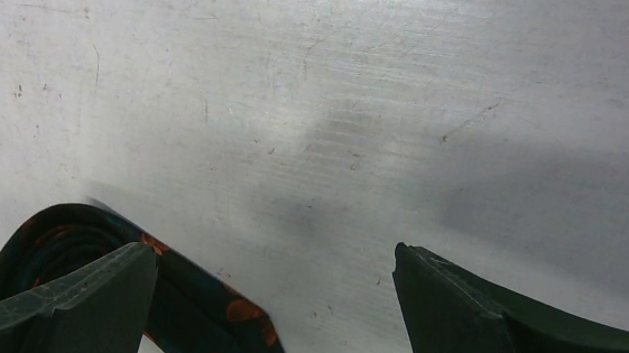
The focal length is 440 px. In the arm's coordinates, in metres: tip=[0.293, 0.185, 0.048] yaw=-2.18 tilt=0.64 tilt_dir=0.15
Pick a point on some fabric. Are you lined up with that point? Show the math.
Fabric: at (216, 333)
Spot straight below the gripper: (316, 184)
Error right in the image ~ -0.047 m
Error up in the image ~ -0.092 m
Image right, in the arm's axes = (cos(yaw), sin(yaw)) = (cos(-2.18), sin(-2.18)) = (-0.572, -0.820)
Image up, in the arm's axes = (-sin(yaw), cos(yaw)) = (0.820, -0.572)
Move = error right * image right + error up * image up = -0.047 * (-0.572, -0.820) + (-0.092) * (0.820, -0.572) = (-0.049, 0.091) m
Target = tip + move = (0.293, 0.185) + (-0.049, 0.091) = (0.244, 0.276) m
Distance to move = sqrt((-0.049)**2 + 0.091**2) = 0.103 m
Lined up (within 0.02 m)? 0.103 >= 0.02, so no
